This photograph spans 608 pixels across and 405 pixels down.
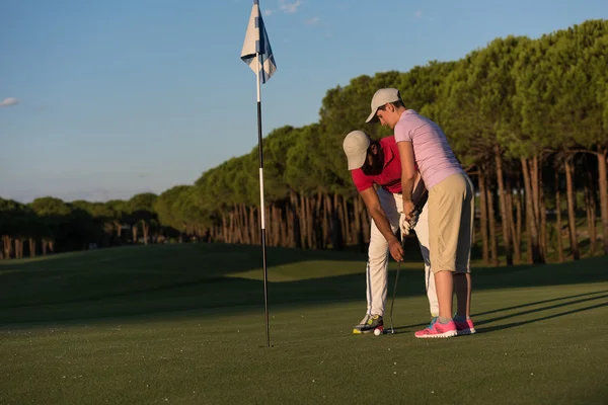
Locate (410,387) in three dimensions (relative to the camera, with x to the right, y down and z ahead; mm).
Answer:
(690, 1193, 5199)

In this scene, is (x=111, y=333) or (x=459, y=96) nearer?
(x=111, y=333)

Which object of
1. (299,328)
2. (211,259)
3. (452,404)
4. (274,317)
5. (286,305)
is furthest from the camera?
(211,259)

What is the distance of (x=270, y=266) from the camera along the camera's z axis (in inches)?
1785

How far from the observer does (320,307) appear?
16625 mm

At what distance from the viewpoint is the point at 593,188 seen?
159ft

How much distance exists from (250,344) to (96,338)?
2.83 metres

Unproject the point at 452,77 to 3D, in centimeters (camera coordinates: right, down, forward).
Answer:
(862, -727, 4681)

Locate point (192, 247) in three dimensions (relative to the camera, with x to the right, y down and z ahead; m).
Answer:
(-7.16, 2.88, 51.56)

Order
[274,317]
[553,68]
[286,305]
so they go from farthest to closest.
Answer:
1. [553,68]
2. [286,305]
3. [274,317]

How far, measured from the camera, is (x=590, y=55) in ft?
120

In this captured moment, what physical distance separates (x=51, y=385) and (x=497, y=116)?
125 feet

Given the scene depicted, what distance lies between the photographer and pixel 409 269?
4706 centimetres

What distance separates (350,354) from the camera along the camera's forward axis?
22.6 feet

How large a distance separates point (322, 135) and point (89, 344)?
188 feet

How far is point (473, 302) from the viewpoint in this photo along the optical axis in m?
14.9

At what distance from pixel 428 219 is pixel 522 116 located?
33188 millimetres

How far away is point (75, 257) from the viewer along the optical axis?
5109 centimetres

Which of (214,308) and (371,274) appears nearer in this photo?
(371,274)

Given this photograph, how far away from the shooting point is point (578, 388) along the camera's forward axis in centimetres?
492

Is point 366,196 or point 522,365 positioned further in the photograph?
point 366,196

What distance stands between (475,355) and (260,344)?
2549mm

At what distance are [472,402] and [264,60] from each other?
5.29m
